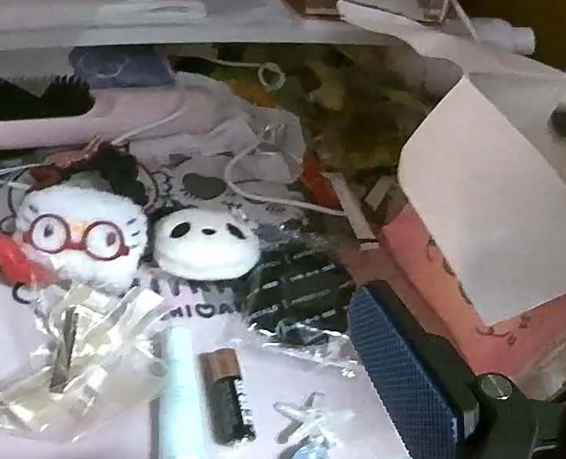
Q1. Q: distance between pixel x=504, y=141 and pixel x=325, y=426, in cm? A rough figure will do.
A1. Approximately 17 cm

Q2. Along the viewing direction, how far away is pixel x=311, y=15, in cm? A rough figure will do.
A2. Approximately 38 cm

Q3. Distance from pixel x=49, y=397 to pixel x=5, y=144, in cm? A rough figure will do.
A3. Approximately 17 cm

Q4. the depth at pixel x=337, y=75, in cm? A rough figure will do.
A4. Approximately 47 cm

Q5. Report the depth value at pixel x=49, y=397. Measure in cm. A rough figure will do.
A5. Approximately 18 cm

